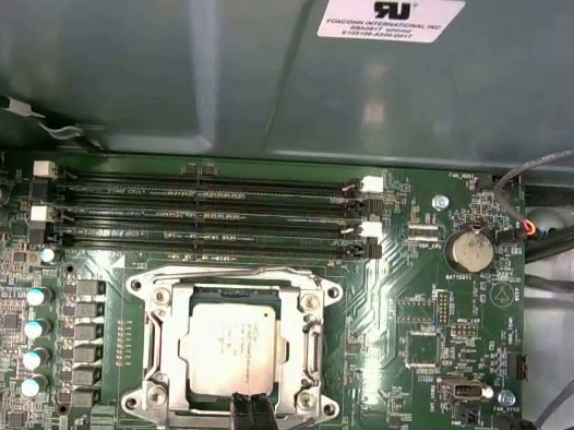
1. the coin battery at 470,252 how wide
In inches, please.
1
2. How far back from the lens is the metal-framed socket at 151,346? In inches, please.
8
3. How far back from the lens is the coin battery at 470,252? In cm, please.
21
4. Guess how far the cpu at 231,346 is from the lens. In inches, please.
8
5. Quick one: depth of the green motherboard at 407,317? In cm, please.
21
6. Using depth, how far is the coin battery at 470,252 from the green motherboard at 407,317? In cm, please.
4
